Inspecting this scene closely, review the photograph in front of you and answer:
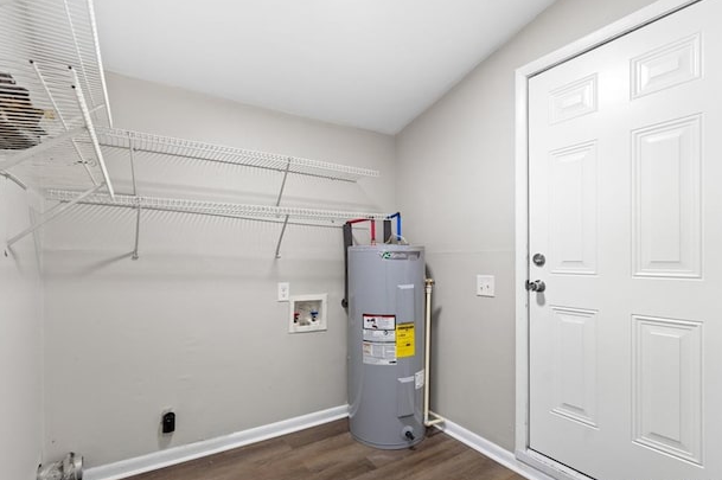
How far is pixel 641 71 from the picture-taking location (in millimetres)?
1514

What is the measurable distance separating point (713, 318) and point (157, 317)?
2.44 meters

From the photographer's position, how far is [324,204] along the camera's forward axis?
248 cm

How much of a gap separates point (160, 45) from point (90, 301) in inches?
50.7

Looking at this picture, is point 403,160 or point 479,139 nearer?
point 479,139

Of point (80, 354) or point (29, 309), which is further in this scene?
point (80, 354)

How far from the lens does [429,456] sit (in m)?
2.05

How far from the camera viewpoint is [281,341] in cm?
229

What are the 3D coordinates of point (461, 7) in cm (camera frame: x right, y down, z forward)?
(48, -111, 174)

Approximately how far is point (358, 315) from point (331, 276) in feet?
1.35

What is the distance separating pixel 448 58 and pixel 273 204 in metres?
1.34

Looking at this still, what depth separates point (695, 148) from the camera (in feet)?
4.50

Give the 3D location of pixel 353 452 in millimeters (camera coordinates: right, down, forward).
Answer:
(-42, 1208, 2074)

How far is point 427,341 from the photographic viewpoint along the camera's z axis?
234 cm

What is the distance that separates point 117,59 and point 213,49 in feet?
1.52

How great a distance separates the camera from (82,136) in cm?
125

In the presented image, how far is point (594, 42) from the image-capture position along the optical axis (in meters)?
1.65

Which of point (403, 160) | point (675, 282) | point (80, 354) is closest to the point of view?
point (675, 282)

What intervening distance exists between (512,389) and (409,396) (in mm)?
572

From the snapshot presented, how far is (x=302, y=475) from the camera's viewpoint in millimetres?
1852

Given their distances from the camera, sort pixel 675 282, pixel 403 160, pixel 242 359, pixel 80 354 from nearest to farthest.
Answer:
pixel 675 282, pixel 80 354, pixel 242 359, pixel 403 160

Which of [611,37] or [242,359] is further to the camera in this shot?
[242,359]

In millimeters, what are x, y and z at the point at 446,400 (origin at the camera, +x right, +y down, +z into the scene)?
(547, 1028, 2346)
